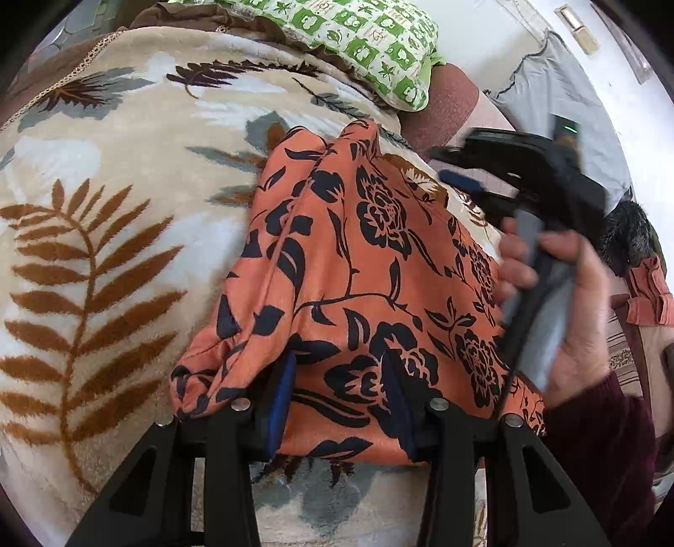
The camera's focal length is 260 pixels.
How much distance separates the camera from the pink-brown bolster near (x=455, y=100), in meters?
About 0.365 m.
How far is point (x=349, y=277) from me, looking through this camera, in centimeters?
About 14.1 cm.
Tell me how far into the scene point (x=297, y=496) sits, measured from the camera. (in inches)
About 3.8 in.
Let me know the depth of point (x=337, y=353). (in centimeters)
About 11.8 cm.
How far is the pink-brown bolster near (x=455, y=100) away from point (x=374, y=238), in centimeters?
About 44.3 cm.
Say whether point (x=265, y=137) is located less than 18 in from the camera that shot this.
Yes.
